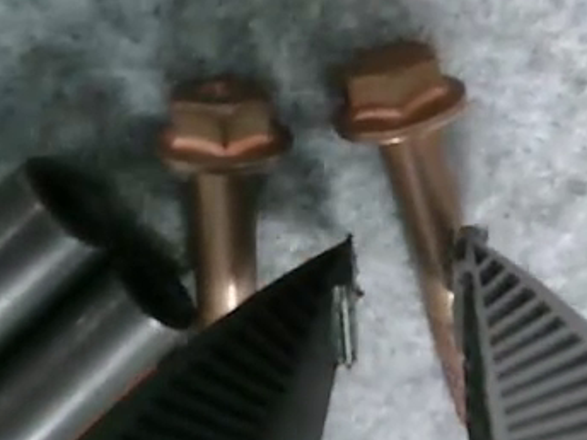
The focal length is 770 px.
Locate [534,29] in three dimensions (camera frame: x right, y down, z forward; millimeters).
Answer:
(39, -31, 119)

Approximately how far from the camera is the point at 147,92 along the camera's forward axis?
0.387 feet

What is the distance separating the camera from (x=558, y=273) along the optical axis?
0.446 ft

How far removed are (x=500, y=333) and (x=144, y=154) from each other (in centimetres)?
6.0

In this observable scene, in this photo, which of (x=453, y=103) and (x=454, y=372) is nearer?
(x=453, y=103)

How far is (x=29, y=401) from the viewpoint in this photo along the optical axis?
0.121 metres

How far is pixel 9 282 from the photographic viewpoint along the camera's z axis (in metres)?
0.113

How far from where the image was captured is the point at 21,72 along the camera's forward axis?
11.5 centimetres

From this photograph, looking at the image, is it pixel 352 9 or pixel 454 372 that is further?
pixel 454 372

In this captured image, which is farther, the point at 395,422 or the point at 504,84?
the point at 395,422

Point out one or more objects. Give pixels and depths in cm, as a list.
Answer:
- copper bolt (403, 96): 11.0 cm

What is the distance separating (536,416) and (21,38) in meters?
0.086

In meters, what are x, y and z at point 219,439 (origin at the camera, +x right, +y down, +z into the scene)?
(-0.008, 0.026, 0.094)

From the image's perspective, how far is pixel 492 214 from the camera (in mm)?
130

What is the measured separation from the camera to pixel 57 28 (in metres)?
0.113

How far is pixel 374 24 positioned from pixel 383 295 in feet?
0.155

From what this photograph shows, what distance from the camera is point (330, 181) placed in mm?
126
